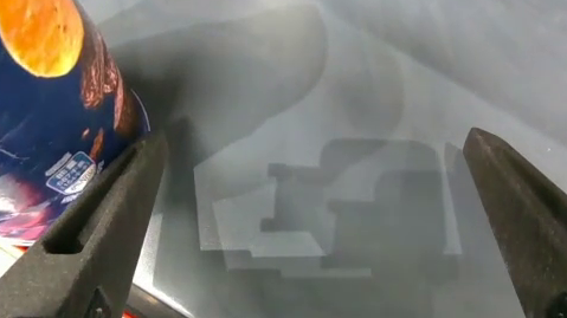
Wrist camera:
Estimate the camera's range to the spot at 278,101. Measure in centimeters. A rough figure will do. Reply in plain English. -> In camera coordinates, the spot at 278,101 has a depth of 15 centimeters.
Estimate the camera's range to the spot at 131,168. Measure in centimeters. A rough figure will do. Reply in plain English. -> In camera coordinates, the spot at 131,168 has a depth of 10 centimeters.
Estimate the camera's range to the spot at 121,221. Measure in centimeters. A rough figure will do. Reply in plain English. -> In camera coordinates, the spot at 121,221 has a depth of 9 centimeters.
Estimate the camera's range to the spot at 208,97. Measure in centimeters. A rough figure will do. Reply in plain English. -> In camera coordinates, the spot at 208,97 has a depth of 15 centimeters.
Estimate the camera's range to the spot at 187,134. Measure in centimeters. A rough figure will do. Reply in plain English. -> In camera coordinates, the spot at 187,134 has a depth of 14 centimeters.
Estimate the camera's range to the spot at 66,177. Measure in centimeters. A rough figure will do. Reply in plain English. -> In camera coordinates, the spot at 66,177 has a depth of 10 centimeters.
